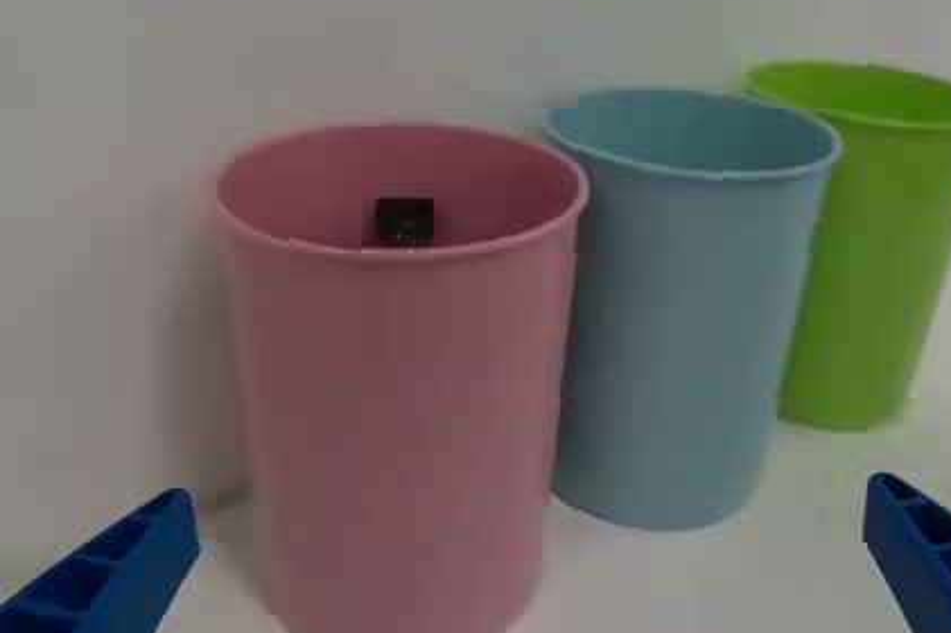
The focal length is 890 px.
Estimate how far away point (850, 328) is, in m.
0.580
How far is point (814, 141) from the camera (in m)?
0.495
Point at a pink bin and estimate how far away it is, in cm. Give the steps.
Pixel: (403, 435)
Endpoints: (242, 396), (559, 396)
Size in the image = 559 − 242 = 317 px
Actual size ≈ 14.0 cm
Distance from the camera = focal length × actual size / size in the image = 890 × 14.0 / 317 = 39.3 cm
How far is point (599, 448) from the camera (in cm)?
50.2
